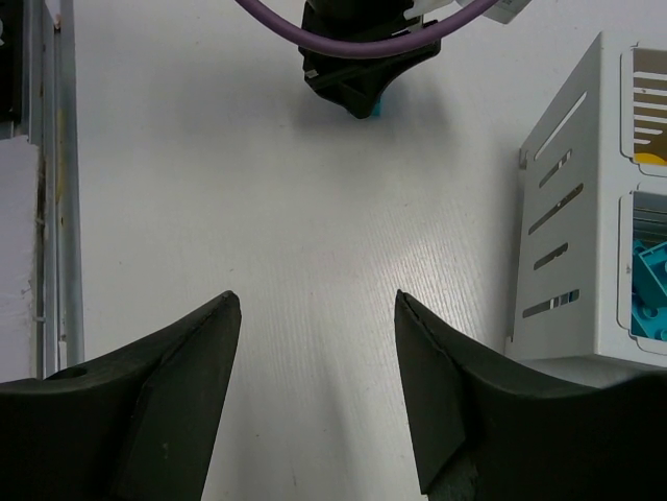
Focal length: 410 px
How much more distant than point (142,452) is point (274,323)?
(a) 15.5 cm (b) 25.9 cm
(b) 25.9 cm
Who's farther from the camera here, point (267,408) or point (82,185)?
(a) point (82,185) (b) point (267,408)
(a) point (82,185)
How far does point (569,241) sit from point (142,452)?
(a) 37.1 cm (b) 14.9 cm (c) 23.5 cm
(c) 23.5 cm
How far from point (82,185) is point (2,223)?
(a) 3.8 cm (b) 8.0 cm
(b) 8.0 cm
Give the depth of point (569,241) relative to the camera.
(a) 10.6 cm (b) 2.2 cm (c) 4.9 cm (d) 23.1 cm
(d) 23.1 cm
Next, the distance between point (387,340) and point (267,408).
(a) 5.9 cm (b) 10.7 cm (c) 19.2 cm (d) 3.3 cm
(b) 10.7 cm
